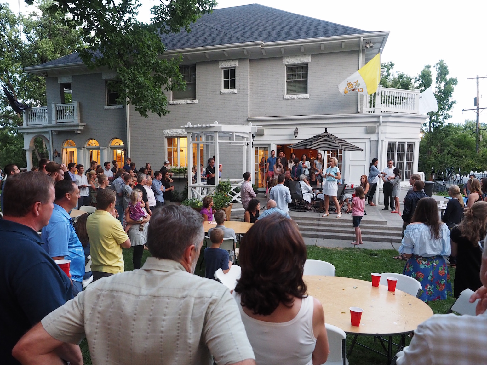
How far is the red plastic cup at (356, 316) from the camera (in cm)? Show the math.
Endpoints: (356, 307), (356, 326)
Actual span ≈ 15.6 cm
Apparent span = 326 - 307 = 19 px
Focal length ≈ 370 px
Distance = focal length × actual span / apparent span = 370 × 15.6 / 19 = 303.8 cm
